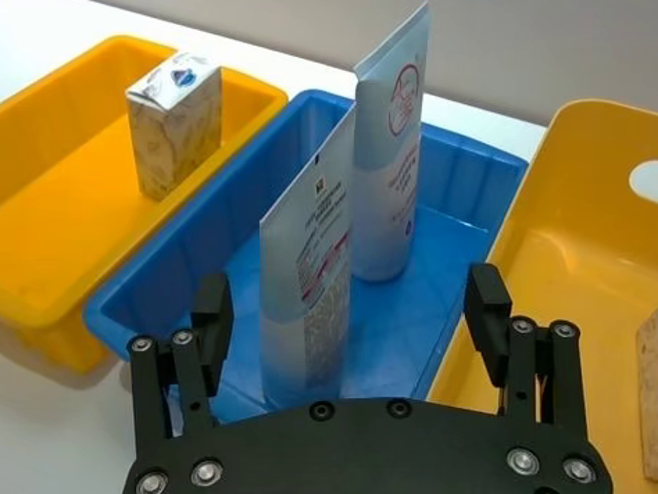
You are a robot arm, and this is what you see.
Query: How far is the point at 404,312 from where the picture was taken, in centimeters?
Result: The camera is 37.6 centimeters from the point at 404,312.
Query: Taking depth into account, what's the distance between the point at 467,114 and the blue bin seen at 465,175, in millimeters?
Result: Just about 160 millimeters.
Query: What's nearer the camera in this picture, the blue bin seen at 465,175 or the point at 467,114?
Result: It's the blue bin seen at 465,175.
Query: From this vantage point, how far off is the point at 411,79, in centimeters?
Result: Roughly 27.9 centimeters.
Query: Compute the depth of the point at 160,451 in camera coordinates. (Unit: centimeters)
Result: That's 11.5 centimeters.
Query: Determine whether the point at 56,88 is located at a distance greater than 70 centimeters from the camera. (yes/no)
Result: No
